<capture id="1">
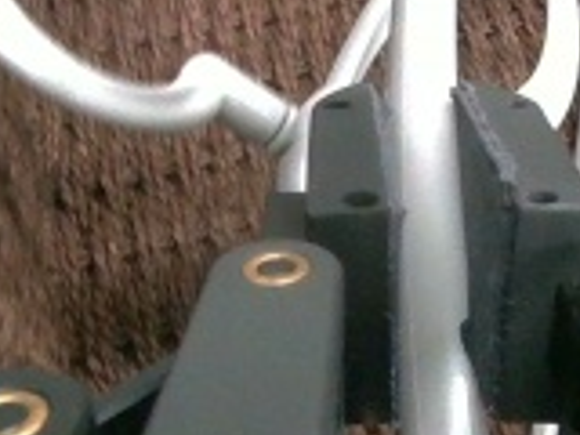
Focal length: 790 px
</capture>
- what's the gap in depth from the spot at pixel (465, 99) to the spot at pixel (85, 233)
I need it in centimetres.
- about 13.3 cm
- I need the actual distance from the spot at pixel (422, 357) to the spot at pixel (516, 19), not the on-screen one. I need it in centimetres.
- about 22.6 cm
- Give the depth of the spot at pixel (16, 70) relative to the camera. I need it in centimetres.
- about 14.8 cm
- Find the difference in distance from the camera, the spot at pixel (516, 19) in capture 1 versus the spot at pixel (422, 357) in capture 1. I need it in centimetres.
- about 19.5 cm
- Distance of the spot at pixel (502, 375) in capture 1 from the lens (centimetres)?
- about 8.7 cm
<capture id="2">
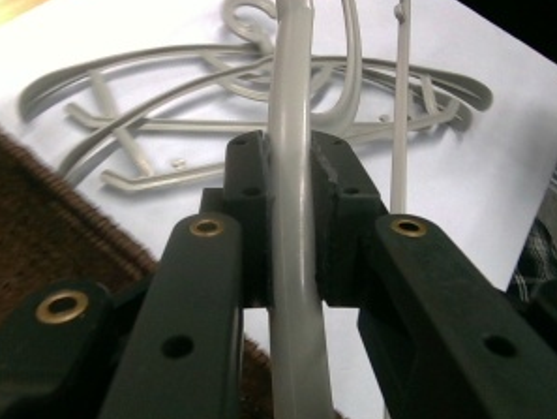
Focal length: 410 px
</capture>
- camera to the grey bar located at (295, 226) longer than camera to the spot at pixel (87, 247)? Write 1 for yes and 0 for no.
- 0
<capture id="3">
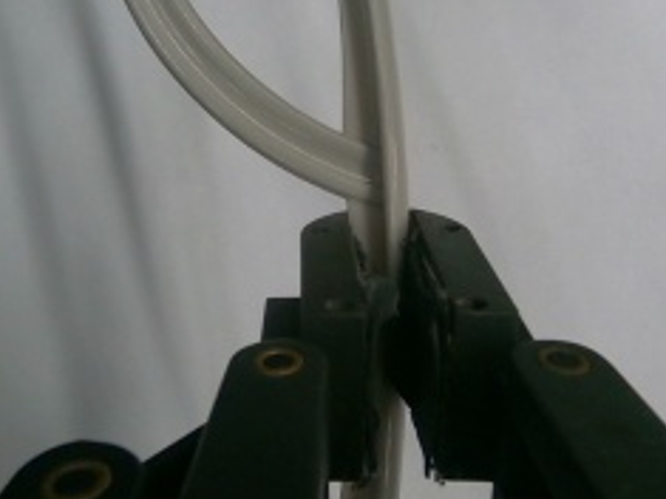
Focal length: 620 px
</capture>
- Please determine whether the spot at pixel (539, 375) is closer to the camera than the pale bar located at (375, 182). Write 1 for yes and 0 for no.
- 1
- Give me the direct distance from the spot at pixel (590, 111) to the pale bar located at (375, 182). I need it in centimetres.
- about 23.8 cm
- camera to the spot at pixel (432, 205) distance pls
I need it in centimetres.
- about 25.9 cm
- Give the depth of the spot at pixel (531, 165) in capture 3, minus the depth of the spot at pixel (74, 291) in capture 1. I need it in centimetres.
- 4.5 cm
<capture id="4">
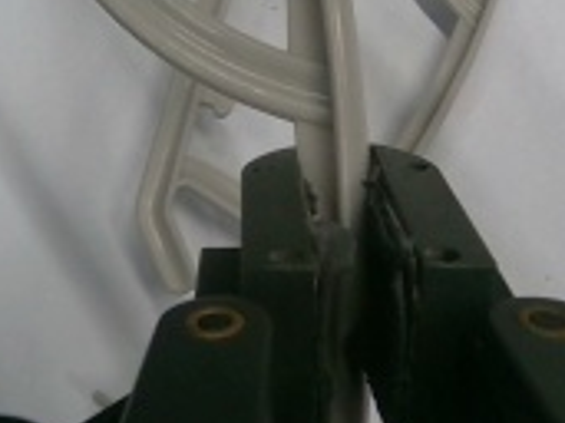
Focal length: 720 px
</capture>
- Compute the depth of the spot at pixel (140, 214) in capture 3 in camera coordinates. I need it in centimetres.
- about 22.7 cm
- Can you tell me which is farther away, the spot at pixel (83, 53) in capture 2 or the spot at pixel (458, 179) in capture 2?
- the spot at pixel (458, 179) in capture 2
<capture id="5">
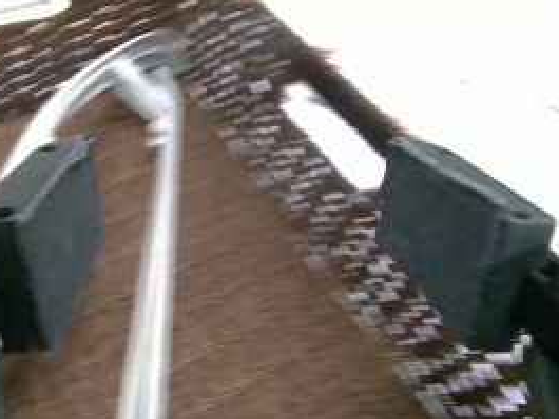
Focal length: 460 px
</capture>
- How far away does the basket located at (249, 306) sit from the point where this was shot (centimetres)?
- about 27.2 cm
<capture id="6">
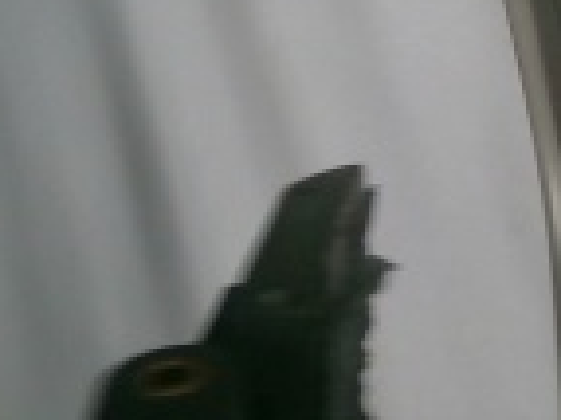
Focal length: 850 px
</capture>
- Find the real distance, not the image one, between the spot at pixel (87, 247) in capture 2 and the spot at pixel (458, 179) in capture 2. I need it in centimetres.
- about 34.2 cm
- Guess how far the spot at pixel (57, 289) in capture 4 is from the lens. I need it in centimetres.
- about 21.2 cm
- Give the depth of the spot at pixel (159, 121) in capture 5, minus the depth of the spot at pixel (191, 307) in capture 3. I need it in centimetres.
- 10.6 cm
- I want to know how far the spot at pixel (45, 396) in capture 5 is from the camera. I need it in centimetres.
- about 21.3 cm
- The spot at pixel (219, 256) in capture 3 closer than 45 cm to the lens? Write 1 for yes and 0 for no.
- 1
